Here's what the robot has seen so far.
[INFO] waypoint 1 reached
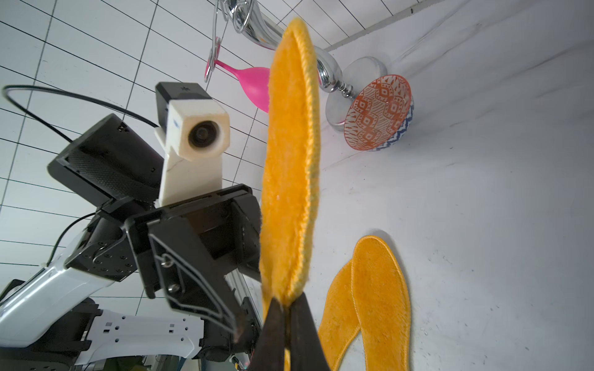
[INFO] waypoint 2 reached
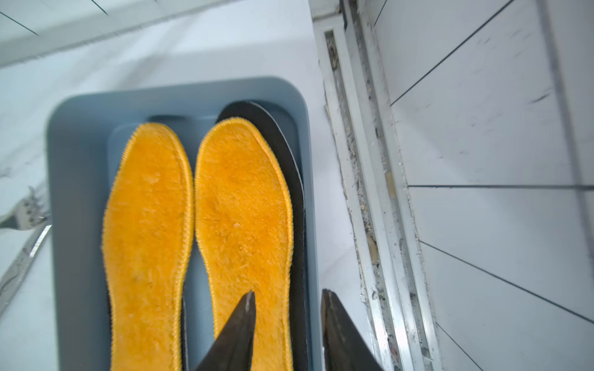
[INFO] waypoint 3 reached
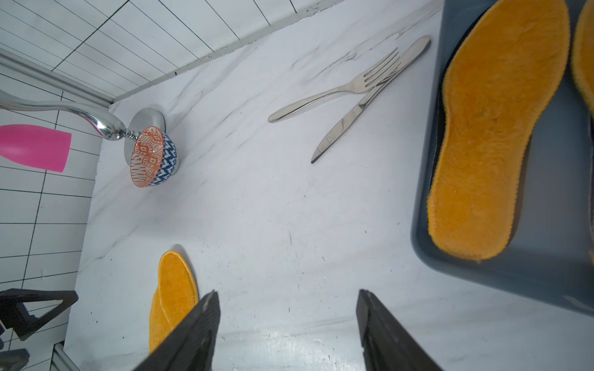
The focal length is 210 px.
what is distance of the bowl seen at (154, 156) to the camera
46.4 centimeters
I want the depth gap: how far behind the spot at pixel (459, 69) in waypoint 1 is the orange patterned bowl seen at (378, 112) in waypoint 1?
7.7 centimeters
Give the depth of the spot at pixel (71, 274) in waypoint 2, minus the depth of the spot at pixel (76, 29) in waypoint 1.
-34.6 centimeters
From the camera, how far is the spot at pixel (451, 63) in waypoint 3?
21.9 centimeters
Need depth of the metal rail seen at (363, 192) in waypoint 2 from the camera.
18.8 centimeters
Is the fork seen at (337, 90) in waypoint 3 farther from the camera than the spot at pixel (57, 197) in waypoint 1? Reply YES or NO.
NO
